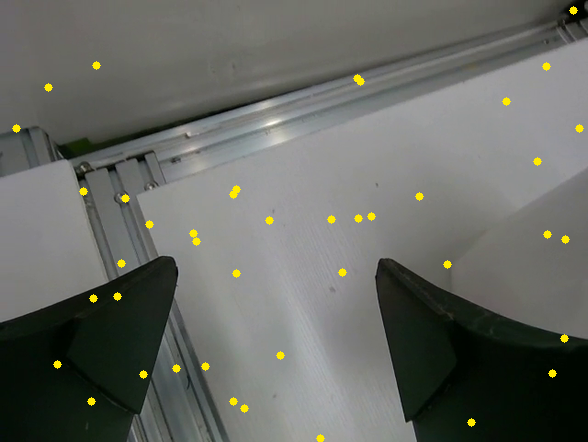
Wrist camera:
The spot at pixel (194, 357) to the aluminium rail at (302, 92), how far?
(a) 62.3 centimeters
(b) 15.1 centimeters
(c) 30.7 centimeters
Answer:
c
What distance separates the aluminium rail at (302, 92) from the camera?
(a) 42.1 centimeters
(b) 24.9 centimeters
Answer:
a
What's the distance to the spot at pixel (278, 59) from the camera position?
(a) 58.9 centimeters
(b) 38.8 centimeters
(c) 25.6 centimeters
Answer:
b
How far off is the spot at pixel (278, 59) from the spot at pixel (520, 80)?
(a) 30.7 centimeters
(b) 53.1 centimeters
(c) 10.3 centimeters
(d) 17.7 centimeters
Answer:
a
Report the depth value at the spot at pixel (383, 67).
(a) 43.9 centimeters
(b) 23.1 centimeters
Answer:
a
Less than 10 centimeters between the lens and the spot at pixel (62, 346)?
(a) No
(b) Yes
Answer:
b
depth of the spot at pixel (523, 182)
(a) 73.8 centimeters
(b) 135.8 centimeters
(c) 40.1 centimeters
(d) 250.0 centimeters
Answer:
c
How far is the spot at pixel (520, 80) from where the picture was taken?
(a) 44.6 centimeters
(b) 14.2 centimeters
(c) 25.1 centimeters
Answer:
a
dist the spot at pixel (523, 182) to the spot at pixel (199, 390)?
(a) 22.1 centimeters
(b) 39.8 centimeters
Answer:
b
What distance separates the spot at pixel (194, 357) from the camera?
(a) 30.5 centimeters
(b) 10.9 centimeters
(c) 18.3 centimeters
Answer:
a
